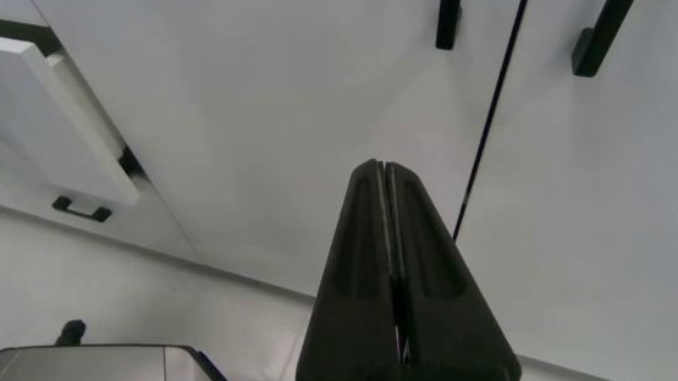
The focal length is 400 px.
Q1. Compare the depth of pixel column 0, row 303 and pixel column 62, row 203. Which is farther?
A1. The more distant is pixel column 0, row 303.

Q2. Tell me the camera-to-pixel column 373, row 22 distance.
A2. 10.2 in.

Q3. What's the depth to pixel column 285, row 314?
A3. The depth is 29.8 in.

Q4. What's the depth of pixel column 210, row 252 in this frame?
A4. It's about 26.3 in away.

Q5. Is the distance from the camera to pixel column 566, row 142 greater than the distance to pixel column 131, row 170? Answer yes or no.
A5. No

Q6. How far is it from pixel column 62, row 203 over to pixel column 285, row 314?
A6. 16.6 in

